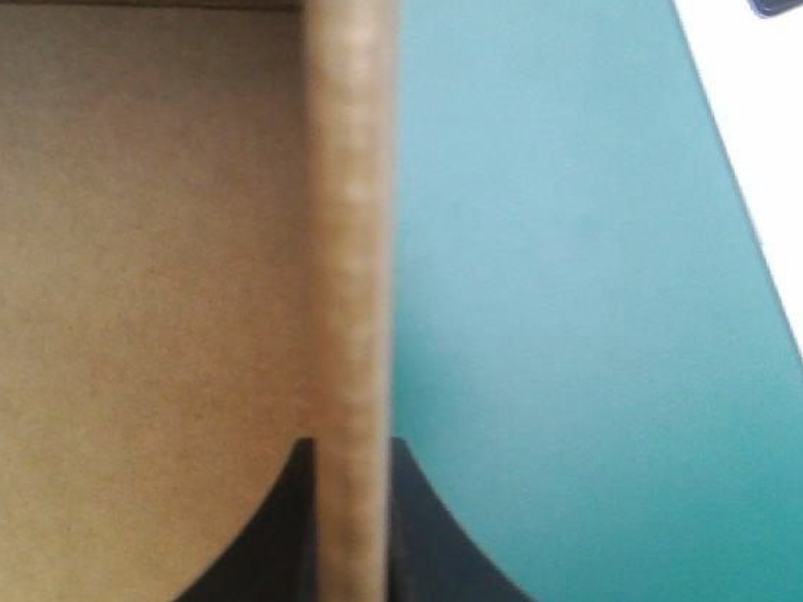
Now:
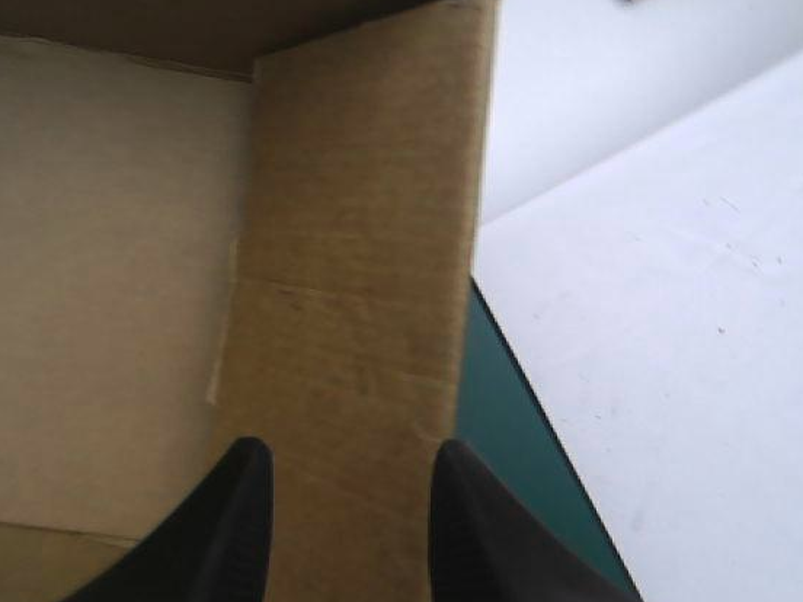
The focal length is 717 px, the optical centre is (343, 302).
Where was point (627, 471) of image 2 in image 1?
out of view
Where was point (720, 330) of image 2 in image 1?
out of view
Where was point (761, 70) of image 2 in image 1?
out of view
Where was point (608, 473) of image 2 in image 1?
out of view
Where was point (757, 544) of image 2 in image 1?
out of view
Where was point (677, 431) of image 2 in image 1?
out of view
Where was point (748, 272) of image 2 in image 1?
out of view
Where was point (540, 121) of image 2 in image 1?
out of view
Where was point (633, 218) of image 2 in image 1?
out of view
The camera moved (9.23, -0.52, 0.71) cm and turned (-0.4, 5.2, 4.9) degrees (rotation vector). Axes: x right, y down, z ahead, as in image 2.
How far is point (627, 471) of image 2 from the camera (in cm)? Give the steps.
In image 1: out of view, so can't triangulate
Depth by eye ≈ 36.0 cm
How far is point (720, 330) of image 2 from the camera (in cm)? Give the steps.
In image 1: out of view, so can't triangulate
Depth by eye ≈ 36.7 cm
